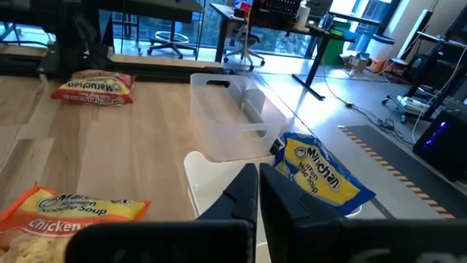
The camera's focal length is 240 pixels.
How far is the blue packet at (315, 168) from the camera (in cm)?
28.9
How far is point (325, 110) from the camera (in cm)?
277.8
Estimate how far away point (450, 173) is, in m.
2.128
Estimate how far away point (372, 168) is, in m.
1.991
